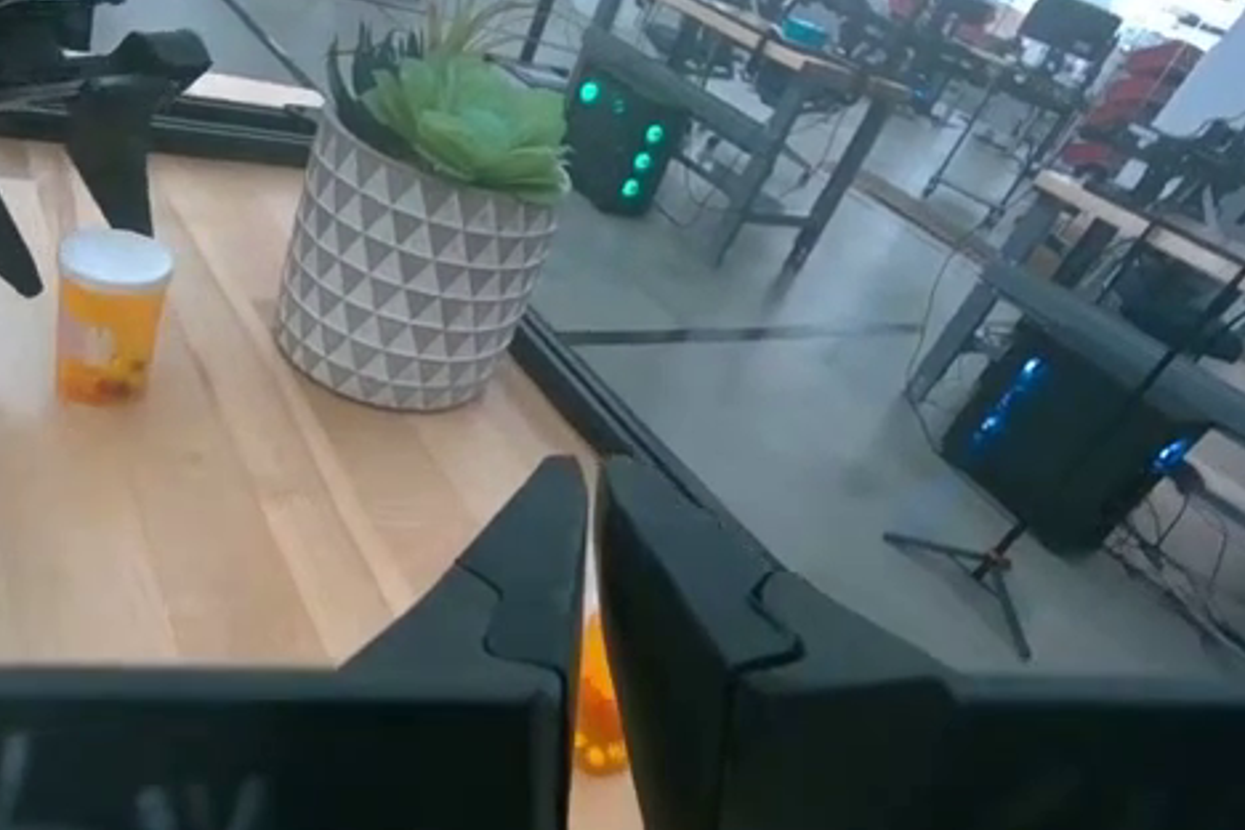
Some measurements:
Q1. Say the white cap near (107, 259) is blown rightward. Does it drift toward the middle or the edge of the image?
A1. The middle

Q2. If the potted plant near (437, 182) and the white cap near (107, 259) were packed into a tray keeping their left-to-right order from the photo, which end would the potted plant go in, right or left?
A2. Right

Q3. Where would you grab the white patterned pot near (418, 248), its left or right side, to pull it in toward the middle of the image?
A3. Right

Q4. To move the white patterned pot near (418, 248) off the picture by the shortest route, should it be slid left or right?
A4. Left

